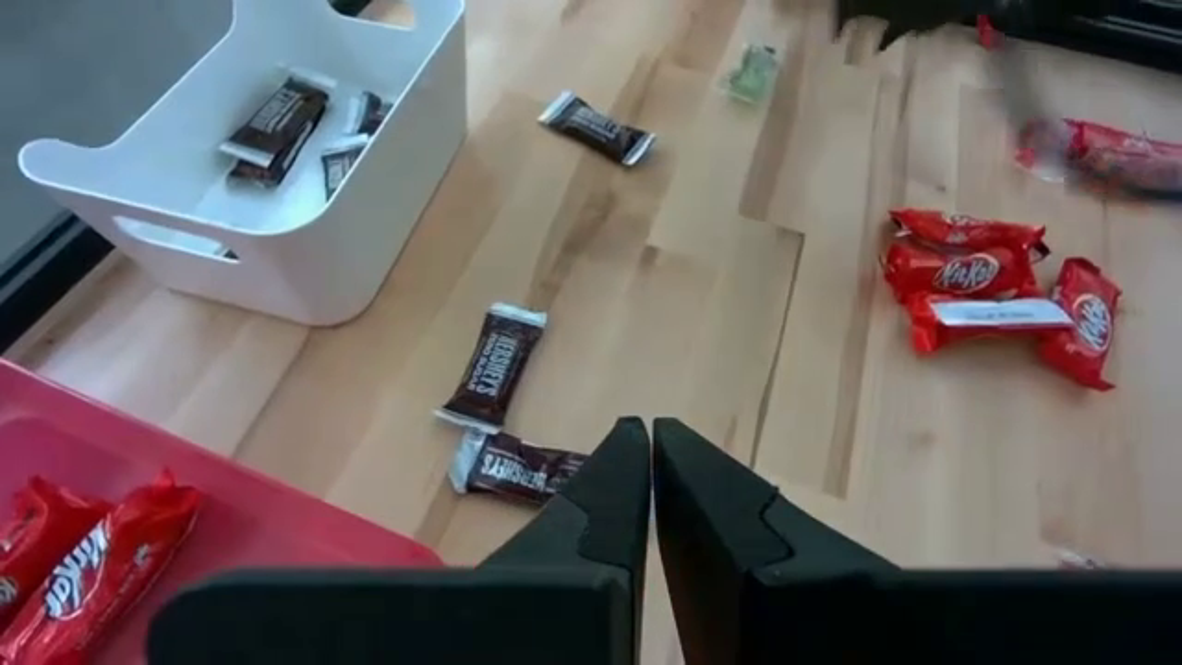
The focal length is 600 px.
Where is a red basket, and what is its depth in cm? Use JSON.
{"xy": [71, 442], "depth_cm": 26.3}
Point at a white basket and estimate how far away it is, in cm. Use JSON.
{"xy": [301, 268], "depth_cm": 25.9}
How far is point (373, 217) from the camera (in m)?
0.285
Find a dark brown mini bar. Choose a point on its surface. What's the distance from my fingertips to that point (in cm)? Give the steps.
Where the fingertips would meet: at (651, 442), depth ≈ 11.0 cm
Dark brown mini bar: at (510, 331), depth ≈ 30.6 cm
Ahead = object depth − fingertip depth = 30.6 − 11.0 = 19.6 cm
Right of the fingertips ≈ -5.4 cm
Down from the fingertips ≈ -2.2 cm
Distance = √(ahead² + right² + down²) = √(19.6² + (-5.4)² + (-2.2)²) = 20.4 cm
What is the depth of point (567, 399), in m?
0.292
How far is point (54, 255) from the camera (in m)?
0.299
